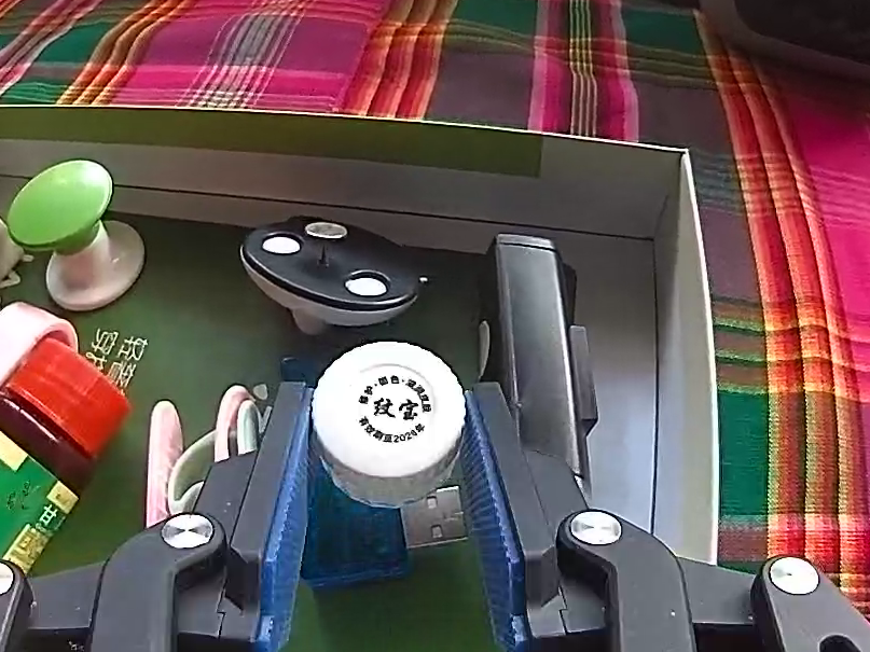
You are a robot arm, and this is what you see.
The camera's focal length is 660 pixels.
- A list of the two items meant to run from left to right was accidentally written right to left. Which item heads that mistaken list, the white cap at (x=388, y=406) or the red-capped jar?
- the white cap
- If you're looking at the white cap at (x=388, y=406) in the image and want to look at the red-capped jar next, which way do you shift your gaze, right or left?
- left
